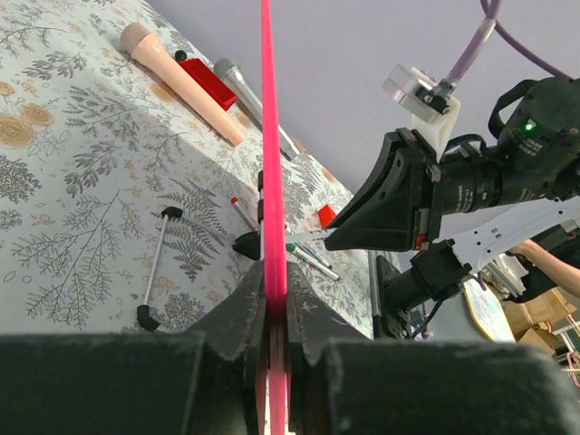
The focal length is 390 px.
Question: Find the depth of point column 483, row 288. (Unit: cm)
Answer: 118.3

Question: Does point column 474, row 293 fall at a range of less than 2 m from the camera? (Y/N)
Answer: Y

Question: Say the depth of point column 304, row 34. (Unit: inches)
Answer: 30.6

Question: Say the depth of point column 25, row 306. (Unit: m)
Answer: 0.277

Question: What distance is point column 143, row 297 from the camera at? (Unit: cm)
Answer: 35.3

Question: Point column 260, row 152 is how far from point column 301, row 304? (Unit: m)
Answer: 0.624

